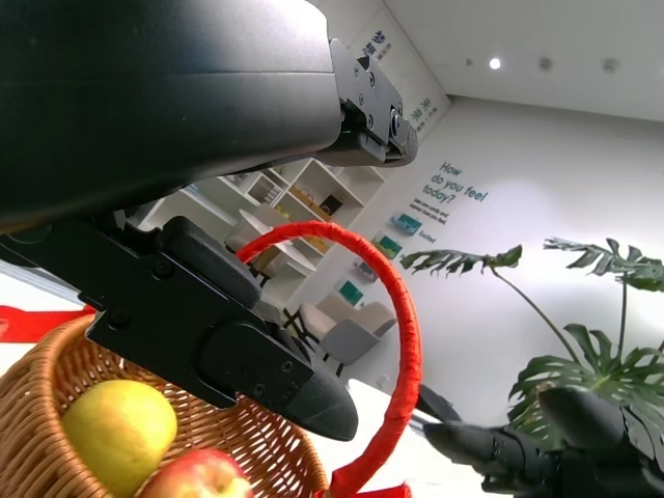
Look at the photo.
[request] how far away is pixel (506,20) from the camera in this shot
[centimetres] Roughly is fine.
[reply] 281
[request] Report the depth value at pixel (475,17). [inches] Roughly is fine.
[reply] 118
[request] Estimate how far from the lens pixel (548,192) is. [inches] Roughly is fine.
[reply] 118
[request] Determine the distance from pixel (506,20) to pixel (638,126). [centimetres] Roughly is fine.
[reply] 116
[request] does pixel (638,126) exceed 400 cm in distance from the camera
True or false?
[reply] False.
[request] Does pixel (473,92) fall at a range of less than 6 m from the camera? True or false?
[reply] True.
